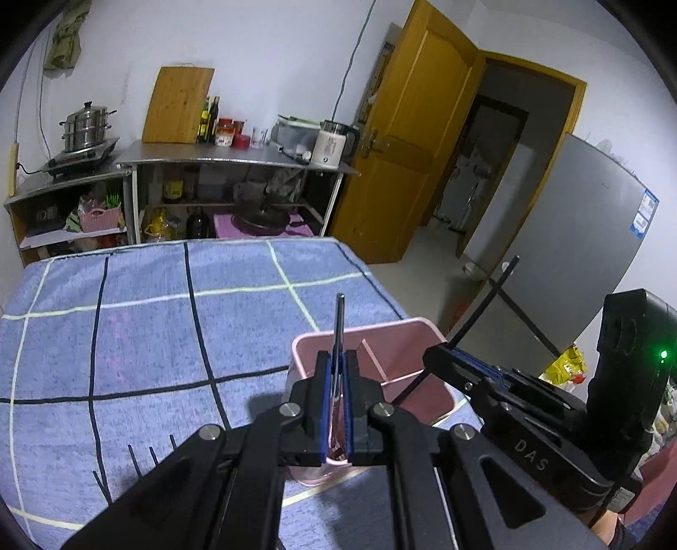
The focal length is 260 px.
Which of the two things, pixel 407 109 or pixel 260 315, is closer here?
pixel 260 315

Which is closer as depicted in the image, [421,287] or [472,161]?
[421,287]

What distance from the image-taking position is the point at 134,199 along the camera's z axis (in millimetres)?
802

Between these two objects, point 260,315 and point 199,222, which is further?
point 199,222

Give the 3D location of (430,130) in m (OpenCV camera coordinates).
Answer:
(0.628, -1.049, 1.382)

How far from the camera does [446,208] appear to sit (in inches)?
132.69

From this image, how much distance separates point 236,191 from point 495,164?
128.62 inches

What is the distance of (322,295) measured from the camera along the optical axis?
452mm

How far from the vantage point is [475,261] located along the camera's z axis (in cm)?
272.1

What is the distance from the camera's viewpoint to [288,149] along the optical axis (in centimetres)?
124.8

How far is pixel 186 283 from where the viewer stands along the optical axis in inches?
14.56

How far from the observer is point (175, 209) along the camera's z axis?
1.233 metres

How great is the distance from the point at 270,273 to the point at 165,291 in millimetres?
189

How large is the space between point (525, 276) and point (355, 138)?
1.020 metres

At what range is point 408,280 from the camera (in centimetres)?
202.6

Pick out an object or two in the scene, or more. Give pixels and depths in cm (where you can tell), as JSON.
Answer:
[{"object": "yellow door", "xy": [406, 140], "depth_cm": 136.3}, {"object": "steel counter", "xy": [211, 155], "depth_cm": 94.3}, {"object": "pink divided holder", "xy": [423, 328], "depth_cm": 25.4}, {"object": "blue checked tablecloth", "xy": [148, 339], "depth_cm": 27.4}, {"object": "thin metal chopstick", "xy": [339, 322]}]

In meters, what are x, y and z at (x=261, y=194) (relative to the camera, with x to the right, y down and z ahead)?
(-0.422, -0.557, 1.393)

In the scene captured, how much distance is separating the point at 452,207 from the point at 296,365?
12.831ft
